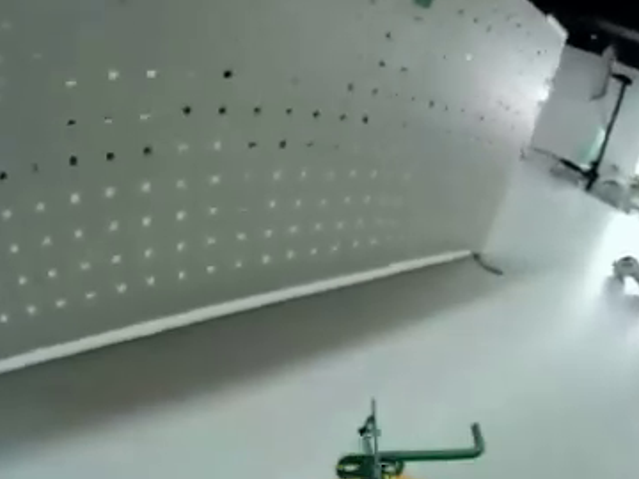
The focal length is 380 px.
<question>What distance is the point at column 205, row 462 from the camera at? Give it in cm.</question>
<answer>20.0 centimeters</answer>
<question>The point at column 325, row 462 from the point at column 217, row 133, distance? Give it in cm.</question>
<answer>23.3 centimeters</answer>
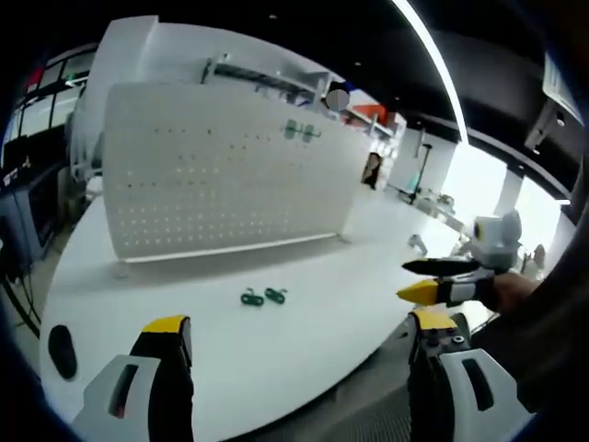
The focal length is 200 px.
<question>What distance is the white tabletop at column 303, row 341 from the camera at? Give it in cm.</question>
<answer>29.6 centimeters</answer>
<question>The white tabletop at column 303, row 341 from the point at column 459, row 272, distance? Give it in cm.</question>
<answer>28.1 centimeters</answer>
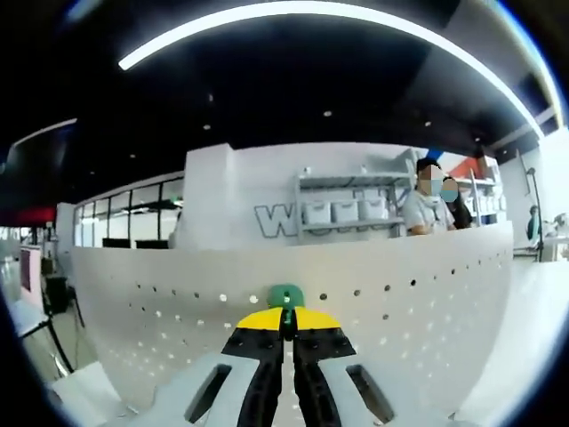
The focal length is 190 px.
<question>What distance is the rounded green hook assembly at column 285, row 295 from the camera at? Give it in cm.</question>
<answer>12.0 centimeters</answer>
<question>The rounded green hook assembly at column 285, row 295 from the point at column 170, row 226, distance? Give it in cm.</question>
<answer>387.5 centimeters</answer>
